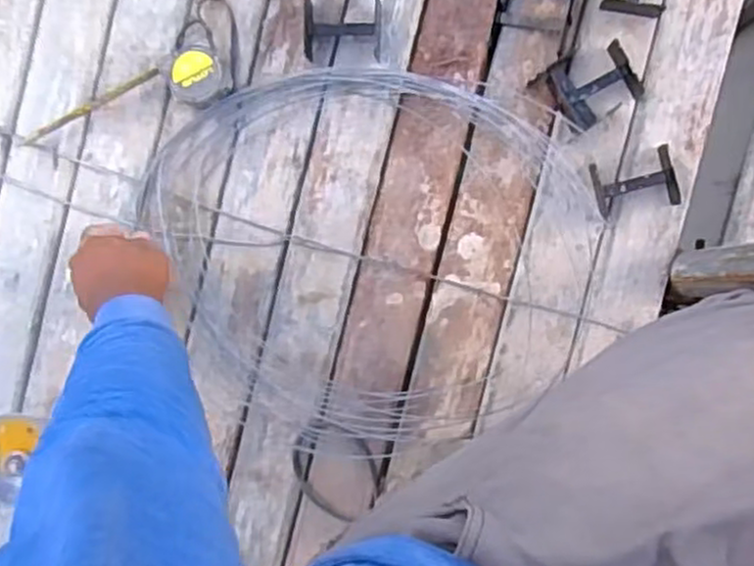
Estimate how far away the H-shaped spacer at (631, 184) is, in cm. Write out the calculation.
Opposite edges: (594, 196), (676, 174)
Real size ≈ 8.7 cm
Apparent size = √((676 − 594)² + (196 − 174)²) = 85 px
Focal length ≈ 740 px
Depth = focal length × real size ÷ apparent size = 740 × 8.7 ÷ 85 = 75.7 cm
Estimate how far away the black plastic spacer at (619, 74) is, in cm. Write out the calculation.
Opposite edges: (554, 105), (629, 63)
Real size ≈ 8.8 cm
Apparent size = √((629 − 554)² + (105 − 63)²) = 86 px
Depth = focal length × real size ÷ apparent size = 740 × 8.8 ÷ 86 = 75.7 cm
